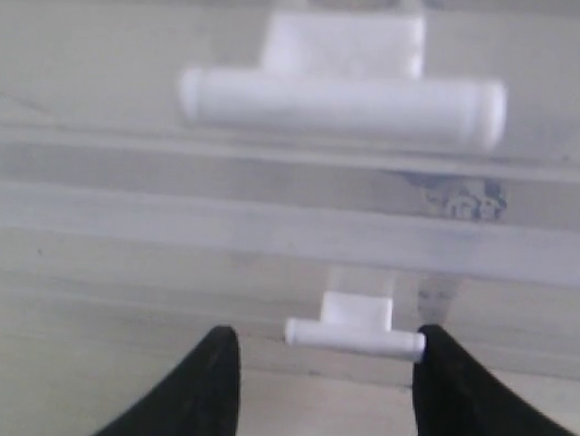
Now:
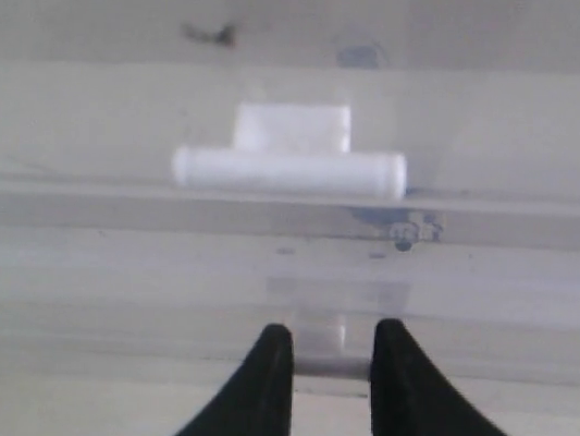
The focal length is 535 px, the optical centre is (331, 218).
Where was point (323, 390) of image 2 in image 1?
[362, 393]
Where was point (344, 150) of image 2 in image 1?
[414, 76]
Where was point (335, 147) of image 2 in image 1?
[402, 71]
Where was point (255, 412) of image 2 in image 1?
on the gripper
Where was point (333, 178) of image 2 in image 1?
[397, 112]
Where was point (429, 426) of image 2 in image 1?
on the gripper
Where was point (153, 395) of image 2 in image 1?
hidden
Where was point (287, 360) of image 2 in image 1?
on the gripper
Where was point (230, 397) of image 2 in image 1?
on the gripper
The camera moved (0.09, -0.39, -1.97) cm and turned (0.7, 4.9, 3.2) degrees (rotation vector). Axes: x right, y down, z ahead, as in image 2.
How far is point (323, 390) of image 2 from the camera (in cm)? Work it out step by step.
Same point in image 1: (362, 393)
Lens distortion: small
Without the rotation = (362, 393) rotated by (-0.7, -4.9, -3.2) degrees = (326, 399)
Shift in y = 399 - 390 = 9 px, too small to triangulate
Depth by eye ~ 16.1 cm
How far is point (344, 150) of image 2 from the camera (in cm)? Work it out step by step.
Same point in image 1: (414, 76)
Lens distortion: small
Without the rotation = (414, 76) rotated by (-0.7, -4.9, -3.2) degrees = (360, 81)
Shift in y = 81 - 150 = -69 px
Pixels from centre = 81 - 218 = -137 px
Depth = (focal length * move down - pixels from centre * move ahead) / shift = (535 * (-0.39) - (-137) * (-1.97)) / (-69) = (-208.65 - 269.89) / (-69) = -478.54 / (-69) = 6.9 cm
